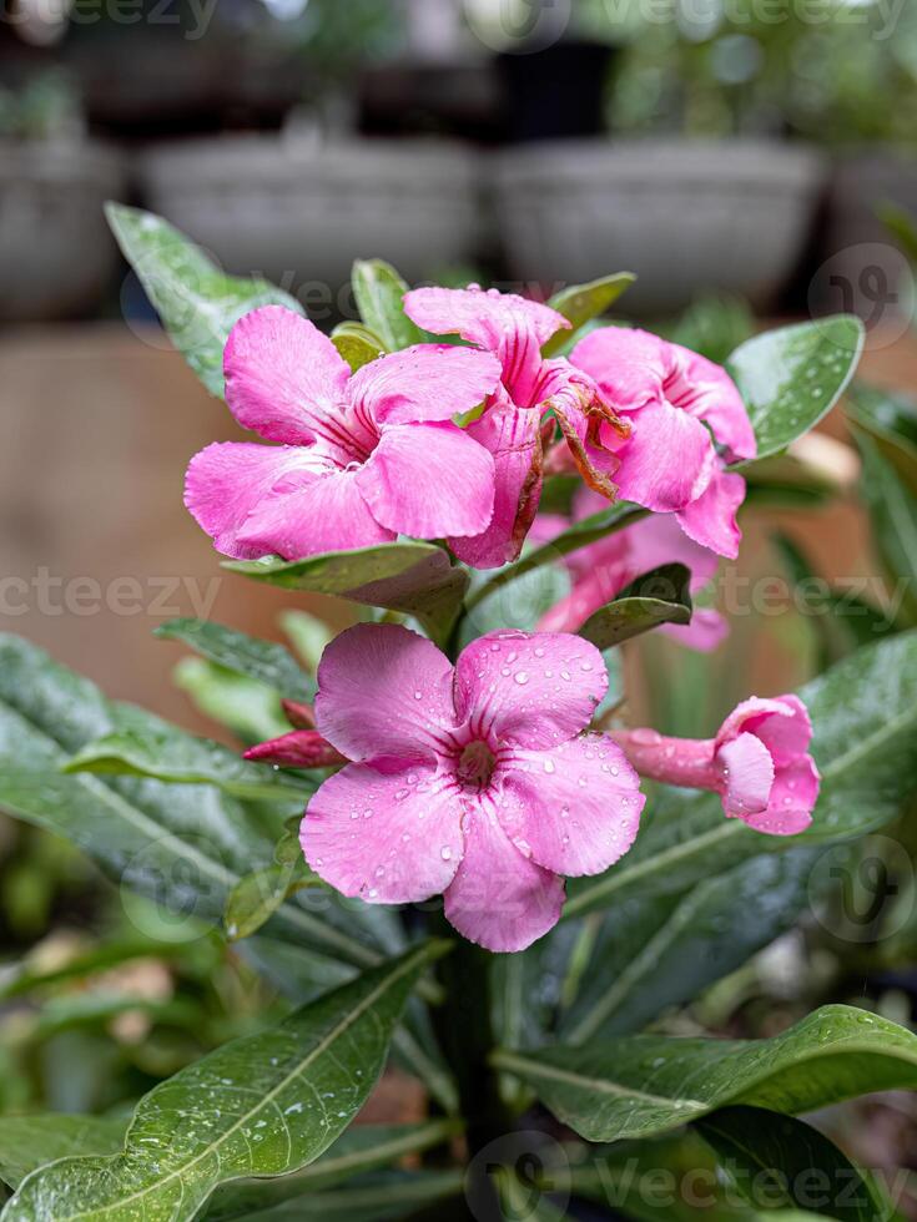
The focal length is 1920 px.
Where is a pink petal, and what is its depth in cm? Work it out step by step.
Position in the image: (509, 484)
Edge pixels: (493, 567), (517, 408)
Size in pixels = √((517 − 493)² + (567 − 408)²) = 161 px
True size ≈ 3.0 cm
Depth = focal length × true size / size in pixels = 1920 × 3.0 / 161 = 35.8 cm
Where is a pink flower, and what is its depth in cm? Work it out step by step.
Position in the image: (468, 778)
Edge pixels: (316, 706), (625, 851)
Size in pixels = √((625 − 316)² + (851 − 706)²) = 341 px
True size ≈ 6.3 cm
Depth = focal length × true size / size in pixels = 1920 × 6.3 / 341 = 35.5 cm
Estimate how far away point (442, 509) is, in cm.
33.5
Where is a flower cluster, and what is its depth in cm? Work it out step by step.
Position in the image: (510, 696)
Edge pixels: (421, 292), (555, 920)
Size in pixels = √((555 − 421)² + (920 − 292)²) = 642 px
True size ≈ 12.0 cm
Depth = focal length × true size / size in pixels = 1920 × 12.0 / 642 = 35.9 cm
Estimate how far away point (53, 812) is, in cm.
45.6
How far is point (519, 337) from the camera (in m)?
0.364
